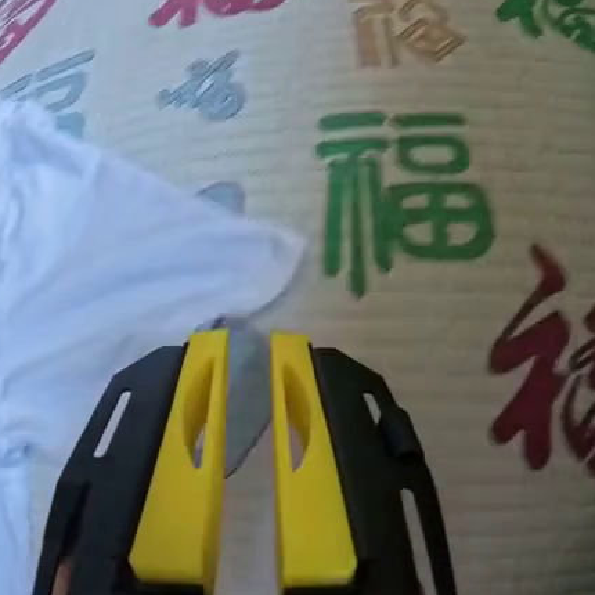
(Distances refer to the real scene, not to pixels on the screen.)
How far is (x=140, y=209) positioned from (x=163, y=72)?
0.369ft

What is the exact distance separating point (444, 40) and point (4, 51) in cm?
43.9

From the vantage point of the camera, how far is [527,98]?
0.209 meters

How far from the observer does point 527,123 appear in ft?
0.676

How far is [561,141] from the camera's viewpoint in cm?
20.1

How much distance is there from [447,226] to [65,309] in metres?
0.239

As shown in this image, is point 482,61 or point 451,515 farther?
point 482,61

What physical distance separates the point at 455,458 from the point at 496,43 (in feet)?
0.857

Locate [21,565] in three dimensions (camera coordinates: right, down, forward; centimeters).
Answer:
(-21.3, 20.6, 20.4)

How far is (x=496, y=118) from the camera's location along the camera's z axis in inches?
8.24

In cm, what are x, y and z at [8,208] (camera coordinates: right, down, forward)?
(-22.9, -7.9, 25.5)

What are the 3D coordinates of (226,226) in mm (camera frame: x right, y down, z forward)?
(-40, -41, 219)

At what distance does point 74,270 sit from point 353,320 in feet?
0.599

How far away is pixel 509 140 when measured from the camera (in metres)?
0.206

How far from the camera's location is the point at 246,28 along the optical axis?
0.807ft

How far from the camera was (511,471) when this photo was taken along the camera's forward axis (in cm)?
17.6

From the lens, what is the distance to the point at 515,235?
19.7 centimetres

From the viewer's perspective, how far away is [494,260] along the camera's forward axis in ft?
0.644

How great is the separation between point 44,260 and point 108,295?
6.8 centimetres

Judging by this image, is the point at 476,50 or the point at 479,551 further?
the point at 476,50

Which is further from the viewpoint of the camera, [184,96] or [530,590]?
[184,96]
